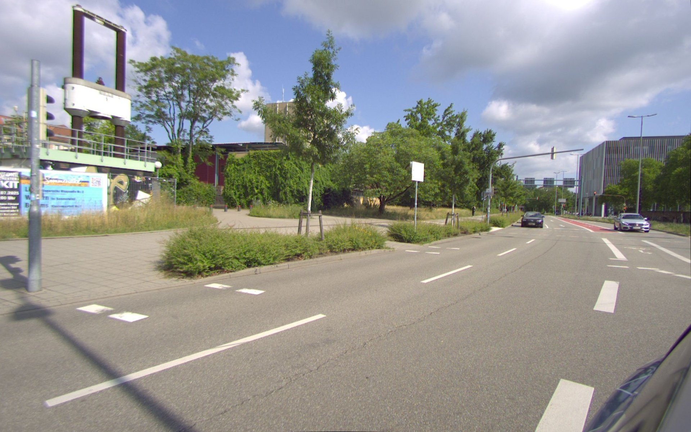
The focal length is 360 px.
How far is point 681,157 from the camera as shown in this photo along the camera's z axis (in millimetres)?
63382

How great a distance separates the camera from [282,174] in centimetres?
3441

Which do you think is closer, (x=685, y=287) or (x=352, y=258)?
(x=685, y=287)

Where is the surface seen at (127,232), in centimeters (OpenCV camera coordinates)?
(-714, 65, 1198)

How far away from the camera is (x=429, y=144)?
1211 inches

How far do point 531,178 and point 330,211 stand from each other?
52.1 meters

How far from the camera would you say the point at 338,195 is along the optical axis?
37406mm

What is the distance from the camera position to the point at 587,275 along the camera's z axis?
8261 mm

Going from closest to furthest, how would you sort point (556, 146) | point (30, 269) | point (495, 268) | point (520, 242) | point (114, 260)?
1. point (30, 269)
2. point (114, 260)
3. point (495, 268)
4. point (520, 242)
5. point (556, 146)

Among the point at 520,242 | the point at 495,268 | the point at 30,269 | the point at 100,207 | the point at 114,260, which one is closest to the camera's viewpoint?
the point at 30,269

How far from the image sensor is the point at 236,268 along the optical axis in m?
7.62

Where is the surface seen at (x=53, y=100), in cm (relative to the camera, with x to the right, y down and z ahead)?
(-478, -178, 594)

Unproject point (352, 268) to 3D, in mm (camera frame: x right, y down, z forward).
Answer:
(284, 1304, 8561)

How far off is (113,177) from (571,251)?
61.3ft

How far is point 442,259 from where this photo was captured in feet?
34.6

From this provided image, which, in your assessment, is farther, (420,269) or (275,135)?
(275,135)

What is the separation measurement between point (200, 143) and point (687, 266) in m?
44.1

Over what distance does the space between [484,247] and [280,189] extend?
23.7 meters

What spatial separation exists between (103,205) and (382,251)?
1085 centimetres

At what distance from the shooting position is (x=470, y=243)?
1540 centimetres

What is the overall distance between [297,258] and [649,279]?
317 inches

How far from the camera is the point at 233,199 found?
36177 mm

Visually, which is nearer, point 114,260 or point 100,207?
point 114,260
